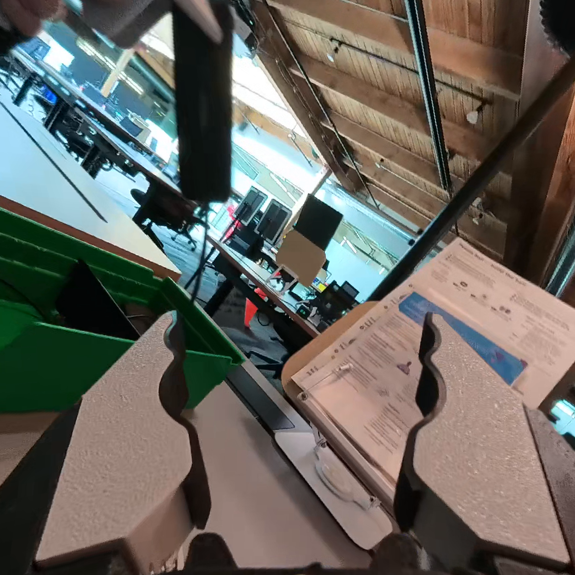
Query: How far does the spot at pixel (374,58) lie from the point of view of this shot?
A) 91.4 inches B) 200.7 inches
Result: B
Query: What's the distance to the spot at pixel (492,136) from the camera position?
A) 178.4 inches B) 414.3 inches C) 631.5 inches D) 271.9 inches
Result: A
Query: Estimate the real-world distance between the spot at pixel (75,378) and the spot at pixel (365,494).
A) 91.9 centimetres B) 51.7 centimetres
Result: B
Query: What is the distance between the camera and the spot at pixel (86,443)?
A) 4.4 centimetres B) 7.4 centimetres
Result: B
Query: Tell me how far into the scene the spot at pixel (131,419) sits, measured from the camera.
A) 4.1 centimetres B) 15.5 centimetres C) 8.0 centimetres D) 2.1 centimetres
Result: C
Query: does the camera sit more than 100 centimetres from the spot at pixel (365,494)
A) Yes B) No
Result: B
